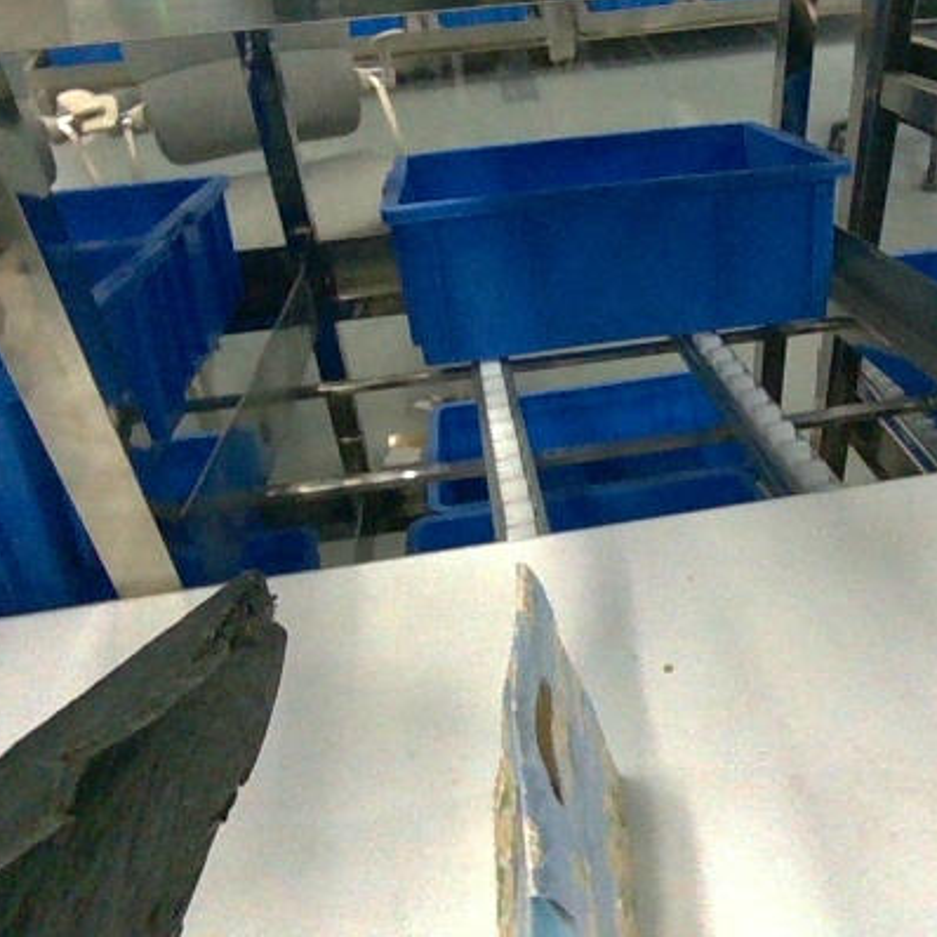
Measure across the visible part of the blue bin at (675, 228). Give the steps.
Physical size ≈ 44.3 cm
Edges: (400, 263), (832, 209)
Apparent size = √((832 - 400)² + (263 - 209)²) = 435 px
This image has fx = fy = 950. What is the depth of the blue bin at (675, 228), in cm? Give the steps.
Distance from the camera = focal length · physical size / apparent size = 950 · 44.3 / 435 = 96.7 cm
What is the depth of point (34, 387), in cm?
46.6
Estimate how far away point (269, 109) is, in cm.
106.8
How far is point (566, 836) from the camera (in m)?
0.291
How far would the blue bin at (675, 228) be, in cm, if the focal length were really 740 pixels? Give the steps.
Distance from the camera = focal length · physical size / apparent size = 740 · 44.3 / 435 = 75.4 cm
